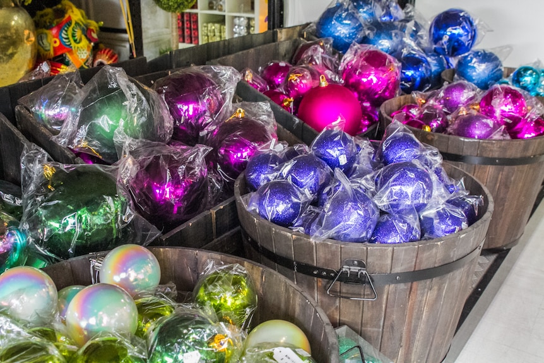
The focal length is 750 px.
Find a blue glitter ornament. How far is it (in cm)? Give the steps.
Pixel: (277, 202)
Endpoints: (250, 197), (301, 207)
Size in pixels = √((301 - 250)² + (207 - 197)²) = 52 px
True size ≈ 10.4 cm
Depth = focal length · true size / size in pixels = 750 · 10.4 / 52 = 150.0 cm
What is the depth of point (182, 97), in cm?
175.9
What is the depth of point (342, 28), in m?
2.605
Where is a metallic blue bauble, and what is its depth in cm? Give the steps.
Pixel: (307, 173)
Endpoints: (282, 167), (332, 179)
Size in pixels = √((332 - 282)² + (179 - 167)²) = 51 px
True size ≈ 10.6 cm
Depth = focal length · true size / size in pixels = 750 · 10.6 / 51 = 155.9 cm
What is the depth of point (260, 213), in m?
1.515
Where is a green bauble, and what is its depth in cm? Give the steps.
Pixel: (76, 211)
Endpoints: (23, 218), (125, 203)
Size in pixels = √((125 - 23)² + (218 - 203)²) = 103 px
True size ≈ 19.1 cm
Depth = focal length · true size / size in pixels = 750 · 19.1 / 103 = 139.1 cm
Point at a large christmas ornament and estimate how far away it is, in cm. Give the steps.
Pixel: (190, 101)
Endpoints: (185, 69), (195, 143)
Size in pixels = √((195 - 185)² + (143 - 69)²) = 75 px
True size ≈ 17.8 cm
Depth = focal length · true size / size in pixels = 750 · 17.8 / 75 = 178.0 cm
